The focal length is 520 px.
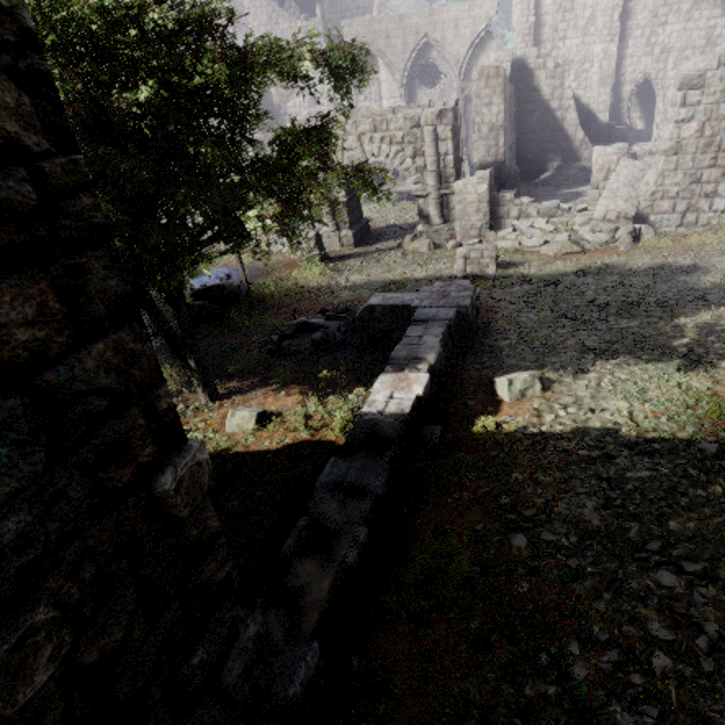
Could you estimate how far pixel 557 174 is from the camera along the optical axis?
26554mm

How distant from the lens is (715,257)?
15.1 meters

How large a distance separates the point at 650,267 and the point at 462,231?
751 centimetres

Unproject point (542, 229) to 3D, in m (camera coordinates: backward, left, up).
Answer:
(-19.10, -6.70, 4.87)

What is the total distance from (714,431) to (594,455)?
1961 mm

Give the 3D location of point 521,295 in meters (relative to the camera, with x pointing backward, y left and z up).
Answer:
(-14.52, -4.51, 1.87)

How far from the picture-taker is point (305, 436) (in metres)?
9.34

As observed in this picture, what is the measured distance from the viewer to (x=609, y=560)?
587 centimetres

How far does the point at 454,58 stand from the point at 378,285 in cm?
2573

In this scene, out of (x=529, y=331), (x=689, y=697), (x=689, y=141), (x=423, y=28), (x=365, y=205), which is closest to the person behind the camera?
(x=689, y=697)

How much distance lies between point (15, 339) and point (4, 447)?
1.20 ft

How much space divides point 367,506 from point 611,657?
118 inches

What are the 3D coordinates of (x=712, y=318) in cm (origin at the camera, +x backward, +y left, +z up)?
(-1131, -794, 100)

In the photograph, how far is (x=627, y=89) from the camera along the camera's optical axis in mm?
32843

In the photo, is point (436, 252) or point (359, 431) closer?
point (359, 431)

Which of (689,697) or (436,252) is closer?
(689,697)

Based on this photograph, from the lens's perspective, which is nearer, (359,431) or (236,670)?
(236,670)

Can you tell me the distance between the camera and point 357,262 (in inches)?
797

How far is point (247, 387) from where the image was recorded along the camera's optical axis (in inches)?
459

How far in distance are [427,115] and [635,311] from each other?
1127cm

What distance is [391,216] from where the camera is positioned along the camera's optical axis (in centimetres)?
2722

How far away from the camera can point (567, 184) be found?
1015 inches

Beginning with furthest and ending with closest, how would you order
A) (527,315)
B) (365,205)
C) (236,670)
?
(365,205) > (527,315) > (236,670)
